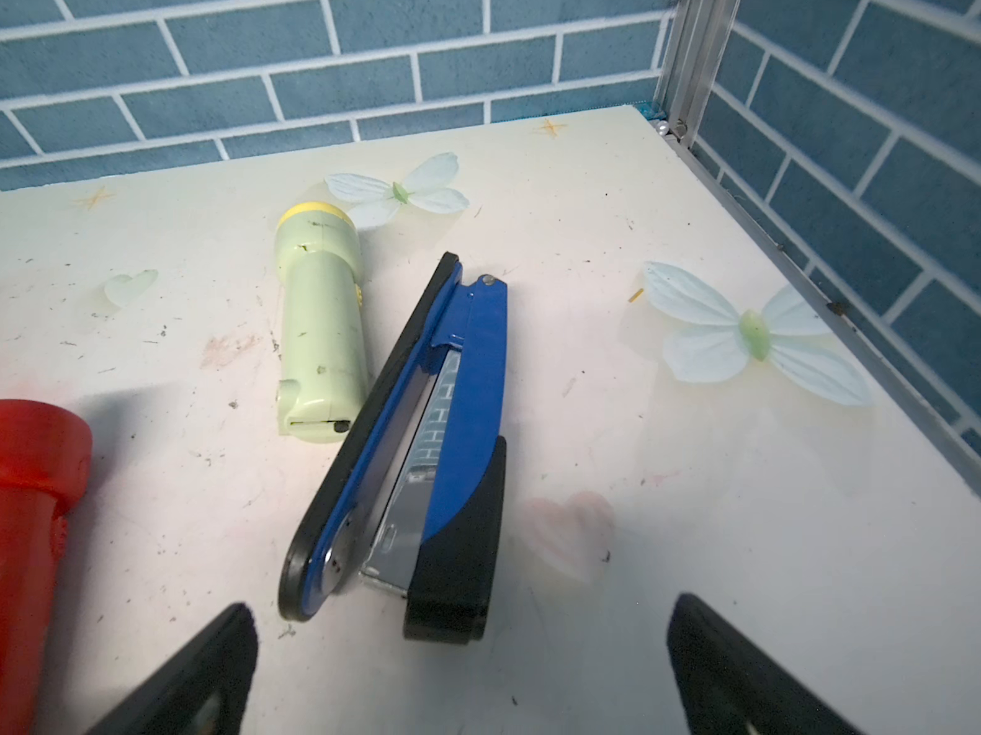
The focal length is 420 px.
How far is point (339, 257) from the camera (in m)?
0.216
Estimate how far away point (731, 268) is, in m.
0.247
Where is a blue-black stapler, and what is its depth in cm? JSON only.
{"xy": [417, 542], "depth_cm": 12.9}
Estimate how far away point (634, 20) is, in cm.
34.0
